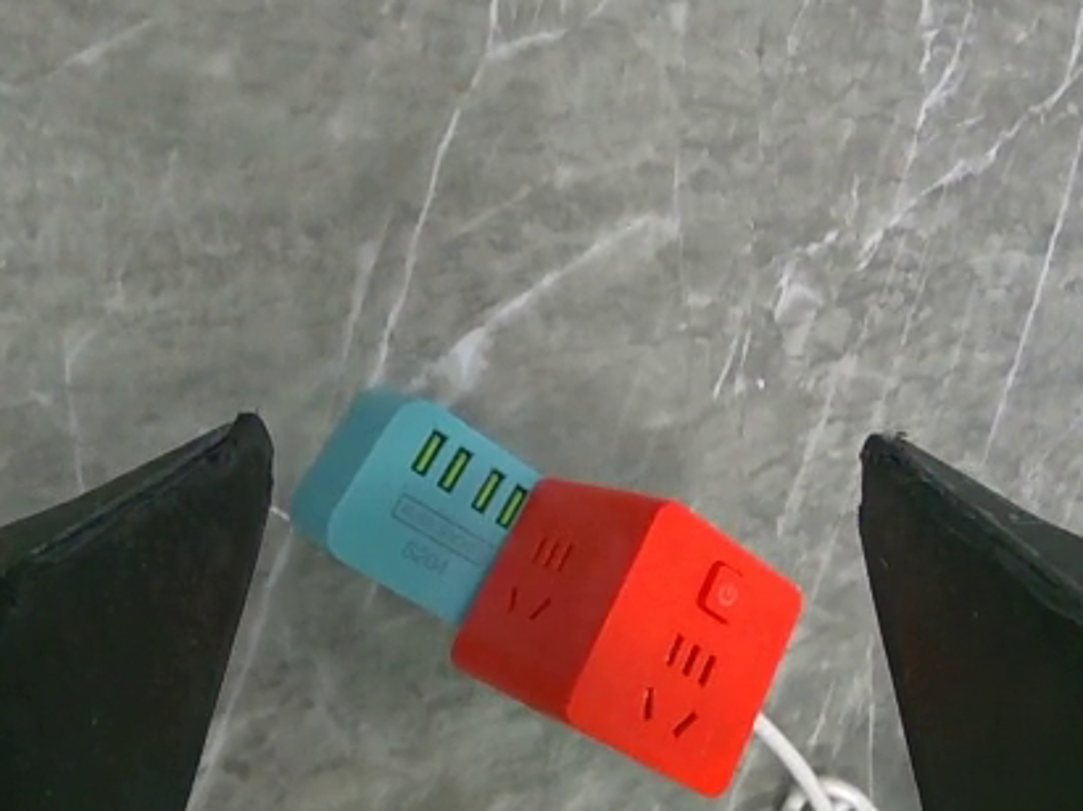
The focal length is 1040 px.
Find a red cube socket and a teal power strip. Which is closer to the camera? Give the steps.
Red cube socket: at (625, 620), depth ~ 24.5 cm
Teal power strip: at (409, 496), depth ~ 28.0 cm
Depths: 24.5 < 28.0
Answer: red cube socket
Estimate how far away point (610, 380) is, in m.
0.35
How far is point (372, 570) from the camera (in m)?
0.27
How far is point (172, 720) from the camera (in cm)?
11.9
